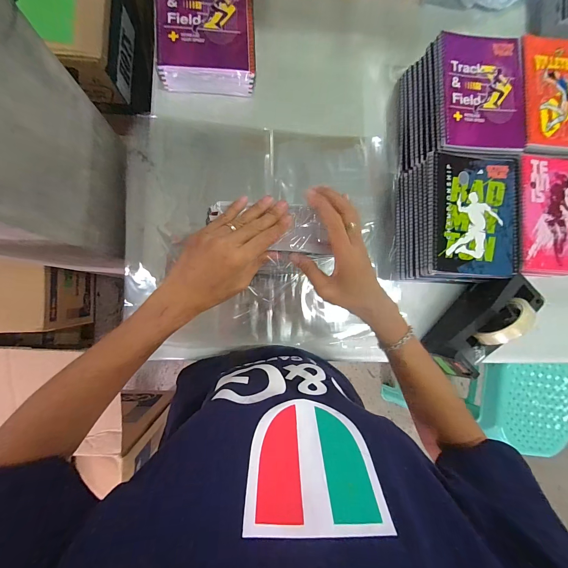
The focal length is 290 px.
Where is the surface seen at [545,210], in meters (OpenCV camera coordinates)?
(0.437, -0.123, 0.486)

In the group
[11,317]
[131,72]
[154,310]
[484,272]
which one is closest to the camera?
[154,310]

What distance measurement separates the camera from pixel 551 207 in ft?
1.602

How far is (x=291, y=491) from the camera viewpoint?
20.6 centimetres

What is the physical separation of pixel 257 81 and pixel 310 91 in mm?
98

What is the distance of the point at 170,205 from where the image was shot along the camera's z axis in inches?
19.81

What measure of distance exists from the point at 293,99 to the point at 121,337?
0.492m

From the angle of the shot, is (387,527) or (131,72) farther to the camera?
(131,72)

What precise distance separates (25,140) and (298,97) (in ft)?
1.385

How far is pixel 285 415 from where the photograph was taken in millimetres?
270

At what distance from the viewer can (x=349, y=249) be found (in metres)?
0.318

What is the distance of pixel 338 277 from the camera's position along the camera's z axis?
1.068 ft

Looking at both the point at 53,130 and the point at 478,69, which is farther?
the point at 478,69

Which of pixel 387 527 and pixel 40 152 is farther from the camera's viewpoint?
pixel 40 152

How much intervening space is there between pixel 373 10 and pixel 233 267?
0.606 m

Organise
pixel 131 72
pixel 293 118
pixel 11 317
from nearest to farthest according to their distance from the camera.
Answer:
1. pixel 293 118
2. pixel 131 72
3. pixel 11 317

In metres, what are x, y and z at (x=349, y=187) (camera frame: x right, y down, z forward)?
(0.122, -0.181, 0.547)

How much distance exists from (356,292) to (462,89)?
42.3 cm

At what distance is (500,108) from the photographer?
48.1 cm

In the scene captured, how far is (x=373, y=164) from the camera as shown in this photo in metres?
0.550

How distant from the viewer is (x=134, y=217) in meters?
0.496

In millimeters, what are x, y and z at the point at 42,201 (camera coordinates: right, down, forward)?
(-338, -115, 407)

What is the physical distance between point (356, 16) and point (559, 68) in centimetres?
36.2
